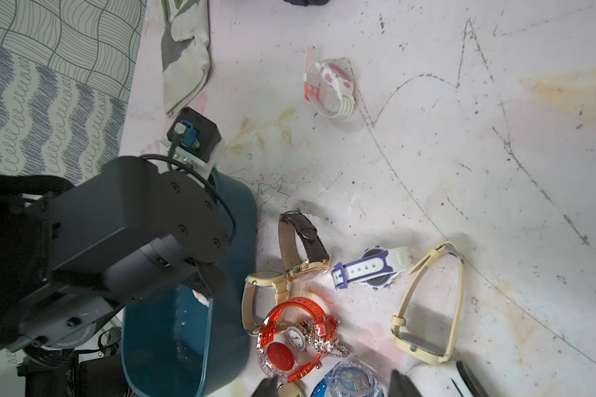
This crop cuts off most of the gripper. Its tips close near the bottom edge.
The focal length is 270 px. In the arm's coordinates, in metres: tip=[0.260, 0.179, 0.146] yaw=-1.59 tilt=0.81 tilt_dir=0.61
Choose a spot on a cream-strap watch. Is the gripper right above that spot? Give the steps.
Cream-strap watch: pixel (425, 350)
Going straight down, the gripper lands at: (414, 342)
Offset right in the image ≈ 0.007 m
Offset up in the image ≈ -0.004 m
Image right, in the arm's axes = (cos(yaw), sin(yaw)) = (cos(-1.59), sin(-1.59)) = (-0.019, -1.000)
Image up, in the arm's axes = (-sin(yaw), cos(yaw)) = (1.000, -0.019)
Move = offset right × image right + offset up × image up = 0.007 × (-0.019, -1.000) + (-0.004) × (1.000, -0.019) = (-0.004, -0.007) m
Goal = tip + move = (0.260, 0.179) + (-0.004, -0.007) = (0.256, 0.172) m
Distance to move = √((-0.004)² + (-0.007)²) = 0.008 m
Lined up (within 0.02 m)? 0.008 < 0.02, so yes
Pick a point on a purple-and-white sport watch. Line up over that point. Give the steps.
Purple-and-white sport watch: pixel (381, 263)
Going straight down, the gripper lands at: (414, 342)
Offset right in the image ≈ -0.020 m
Offset up in the image ≈ 0.050 m
Image right, in the arm's axes = (cos(yaw), sin(yaw)) = (cos(-1.59), sin(-1.59)) = (-0.019, -1.000)
Image up, in the arm's axes = (-sin(yaw), cos(yaw)) = (1.000, -0.019)
Move = offset right × image right + offset up × image up = -0.020 × (-0.019, -1.000) + 0.050 × (1.000, -0.019) = (0.050, 0.019) m
Goal = tip + move = (0.260, 0.179) + (0.050, 0.019) = (0.310, 0.198) m
Distance to move = √(0.050² + 0.019²) = 0.053 m
Lined up before the move (within 0.02 m)? 0.053 ≥ 0.02, so no
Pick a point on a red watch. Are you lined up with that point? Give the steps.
Red watch: pixel (274, 354)
Going straight down, the gripper lands at: (414, 342)
Offset right in the image ≈ -0.133 m
Offset up in the image ≈ -0.026 m
Image right, in the arm's axes = (cos(yaw), sin(yaw)) = (cos(-1.59), sin(-1.59)) = (-0.019, -1.000)
Image up, in the arm's axes = (-sin(yaw), cos(yaw)) = (1.000, -0.019)
Move = offset right × image right + offset up × image up = -0.133 × (-0.019, -1.000) + (-0.026) × (1.000, -0.019) = (-0.023, 0.133) m
Goal = tip + move = (0.260, 0.179) + (-0.023, 0.133) = (0.237, 0.312) m
Distance to move = √((-0.023)² + 0.133²) = 0.135 m
Lined up (within 0.02 m)? 0.135 ≥ 0.02, so no
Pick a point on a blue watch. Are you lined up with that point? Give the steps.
Blue watch: pixel (354, 387)
Going straight down, the gripper lands at: (414, 342)
Offset right in the image ≈ -0.047 m
Offset up in the image ≈ -0.036 m
Image right, in the arm's axes = (cos(yaw), sin(yaw)) = (cos(-1.59), sin(-1.59)) = (-0.019, -1.000)
Image up, in the arm's axes = (-sin(yaw), cos(yaw)) = (1.000, -0.019)
Move = offset right × image right + offset up × image up = -0.047 × (-0.019, -1.000) + (-0.036) × (1.000, -0.019) = (-0.035, 0.048) m
Goal = tip + move = (0.260, 0.179) + (-0.035, 0.048) = (0.225, 0.227) m
Distance to move = √((-0.035)² + 0.048²) = 0.059 m
Lined up (within 0.02 m)? 0.059 ≥ 0.02, so no
